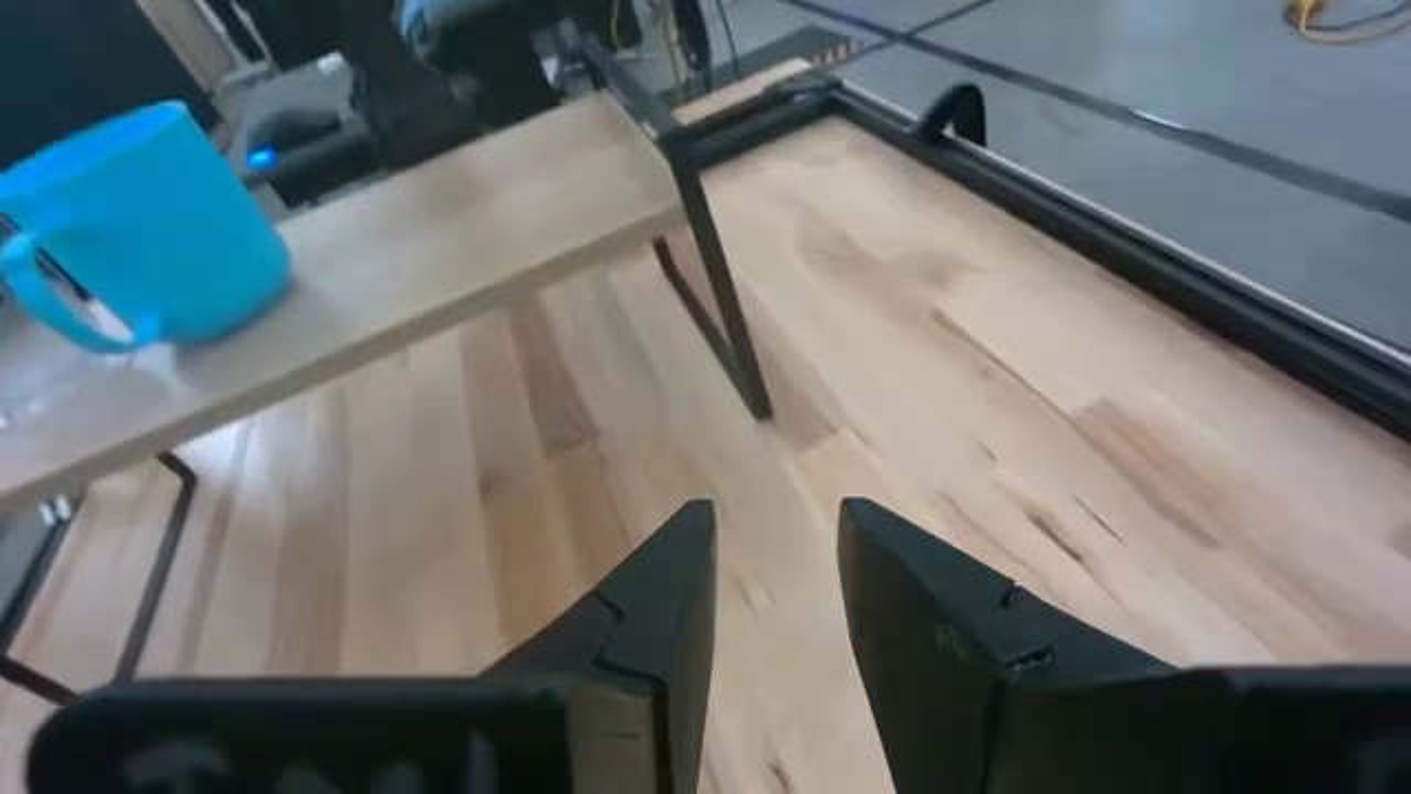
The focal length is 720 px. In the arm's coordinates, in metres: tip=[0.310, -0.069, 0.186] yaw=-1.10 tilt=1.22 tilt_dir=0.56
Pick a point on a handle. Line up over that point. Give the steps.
Handle: at (36, 296)
Where the gripper would land: below the picture
Error right in the picture ≈ -0.279 m
Error up in the picture ≈ 0.162 m
Picture right, in the arm's axes = (cos(yaw), sin(yaw)) = (cos(-1.10), sin(-1.10)) = (0.454, -0.891)
Picture up, in the arm's axes = (-sin(yaw), cos(yaw)) = (0.891, 0.454)
Move = error right × picture right + error up × picture up = -0.279 × (0.454, -0.891) + 0.162 × (0.891, 0.454) = (0.018, 0.322) m
New position = tip + move = (0.310, -0.069) + (0.018, 0.322) = (0.328, 0.253) m
Distance to move = √(0.018² + 0.322²) = 0.323 m
Lined up before the move (within 0.02 m)? 0.323 ≥ 0.02, so no
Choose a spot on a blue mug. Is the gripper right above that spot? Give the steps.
Blue mug: at (128, 201)
Where the gripper would land: below the picture
Error right in the picture ≈ -0.258 m
Error up in the picture ≈ 0.208 m
Picture right, in the arm's axes = (cos(yaw), sin(yaw)) = (cos(-1.10), sin(-1.10)) = (0.454, -0.891)
Picture up, in the arm's axes = (-sin(yaw), cos(yaw)) = (0.891, 0.454)
Move = error right × picture right + error up × picture up = -0.258 × (0.454, -0.891) + 0.208 × (0.891, 0.454) = (0.068, 0.324) m
New position = tip + move = (0.310, -0.069) + (0.068, 0.324) = (0.378, 0.255) m
Distance to move = √(0.068² + 0.324²) = 0.331 m
Lined up (within 0.02 m)? 0.331 ≥ 0.02, so no
